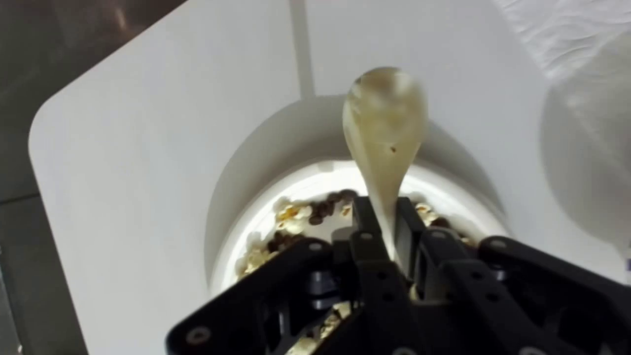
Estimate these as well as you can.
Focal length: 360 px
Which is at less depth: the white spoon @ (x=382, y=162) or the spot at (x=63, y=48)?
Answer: Going with the white spoon @ (x=382, y=162).
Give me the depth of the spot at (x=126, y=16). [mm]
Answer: Close to 1271mm.
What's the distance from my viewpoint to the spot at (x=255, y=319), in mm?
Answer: The spot at (x=255, y=319) sits about 90mm away.
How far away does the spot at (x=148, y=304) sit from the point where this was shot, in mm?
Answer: Looks like 308mm.
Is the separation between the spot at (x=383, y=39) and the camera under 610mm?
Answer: yes
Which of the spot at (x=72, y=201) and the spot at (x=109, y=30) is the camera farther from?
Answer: The spot at (x=109, y=30) is further.
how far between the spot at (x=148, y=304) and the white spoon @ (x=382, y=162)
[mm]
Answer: Close to 256mm.
